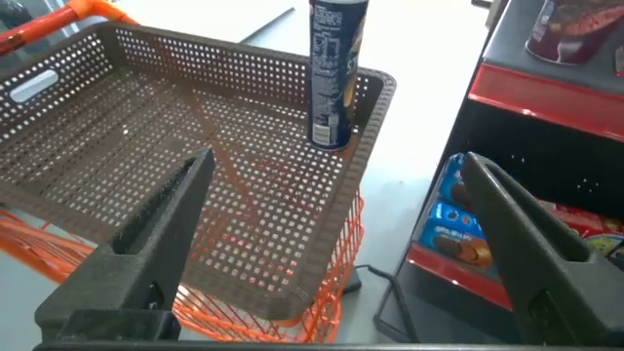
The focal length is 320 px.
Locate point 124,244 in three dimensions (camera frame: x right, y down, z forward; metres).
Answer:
(-0.049, 0.017, 0.082)

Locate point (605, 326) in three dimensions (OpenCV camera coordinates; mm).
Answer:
(60, 30, 65)

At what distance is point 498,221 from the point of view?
104mm

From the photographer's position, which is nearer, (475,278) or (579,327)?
(579,327)

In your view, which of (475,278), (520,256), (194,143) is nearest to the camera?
(520,256)

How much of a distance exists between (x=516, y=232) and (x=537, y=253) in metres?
0.010

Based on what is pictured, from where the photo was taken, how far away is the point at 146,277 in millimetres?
76

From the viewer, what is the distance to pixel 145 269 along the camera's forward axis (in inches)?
2.99

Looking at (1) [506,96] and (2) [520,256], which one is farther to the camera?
(1) [506,96]

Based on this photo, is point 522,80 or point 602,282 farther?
point 522,80

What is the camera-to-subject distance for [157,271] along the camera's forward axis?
82 mm

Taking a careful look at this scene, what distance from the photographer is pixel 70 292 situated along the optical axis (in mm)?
68

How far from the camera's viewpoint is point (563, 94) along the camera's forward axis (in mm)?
332

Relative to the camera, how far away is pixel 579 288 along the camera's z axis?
7.2 centimetres

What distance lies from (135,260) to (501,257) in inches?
4.23

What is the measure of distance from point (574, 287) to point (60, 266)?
57.7 cm

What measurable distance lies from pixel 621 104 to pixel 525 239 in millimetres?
346

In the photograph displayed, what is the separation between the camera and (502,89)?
35.4 centimetres

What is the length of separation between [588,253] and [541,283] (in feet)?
0.045

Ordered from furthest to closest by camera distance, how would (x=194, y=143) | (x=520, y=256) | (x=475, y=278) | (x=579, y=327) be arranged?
(x=475, y=278), (x=194, y=143), (x=520, y=256), (x=579, y=327)

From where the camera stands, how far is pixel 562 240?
0.285 feet

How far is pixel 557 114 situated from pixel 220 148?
0.416 metres

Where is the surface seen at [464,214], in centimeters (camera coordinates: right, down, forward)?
(29.3, 6.5, 60.7)
